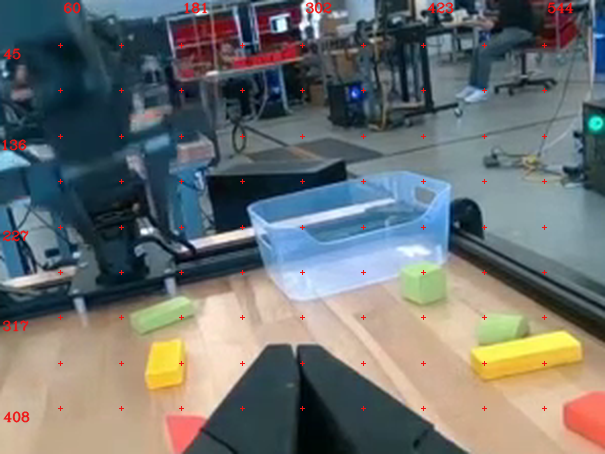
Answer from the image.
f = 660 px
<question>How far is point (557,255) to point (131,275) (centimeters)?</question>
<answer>263 cm</answer>
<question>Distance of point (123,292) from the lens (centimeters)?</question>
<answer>76 cm</answer>
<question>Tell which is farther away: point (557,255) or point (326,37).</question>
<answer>point (326,37)</answer>
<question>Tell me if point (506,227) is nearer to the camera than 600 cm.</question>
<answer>yep</answer>
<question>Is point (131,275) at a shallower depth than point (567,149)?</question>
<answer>yep</answer>
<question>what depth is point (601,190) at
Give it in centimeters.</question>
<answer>375 cm</answer>
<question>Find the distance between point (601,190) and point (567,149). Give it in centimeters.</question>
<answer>68 cm</answer>
